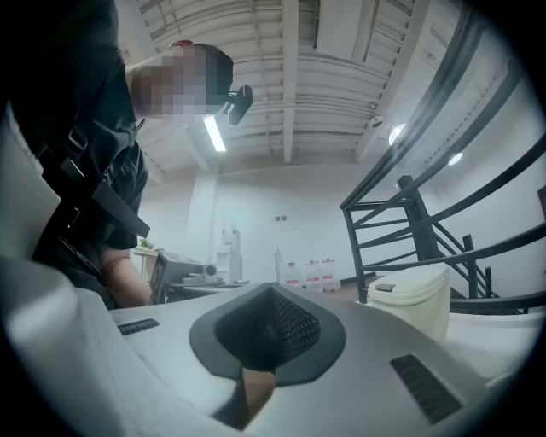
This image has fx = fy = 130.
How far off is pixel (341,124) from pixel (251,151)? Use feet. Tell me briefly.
A string stretched from pixel (251,151) to pixel (341,124) would measure 7.7 feet.

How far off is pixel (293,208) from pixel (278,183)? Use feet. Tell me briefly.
A string stretched from pixel (278,183) to pixel (293,208) would measure 2.4 feet.

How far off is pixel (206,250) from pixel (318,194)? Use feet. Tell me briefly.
A string stretched from pixel (318,194) to pixel (206,250) would measure 8.9 feet.

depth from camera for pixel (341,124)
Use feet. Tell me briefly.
Pixel (341,124) appears at a camera distance of 8.0 feet.

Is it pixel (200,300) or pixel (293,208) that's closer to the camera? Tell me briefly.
Depth-wise, of pixel (200,300) and pixel (293,208), the nearer is pixel (200,300).

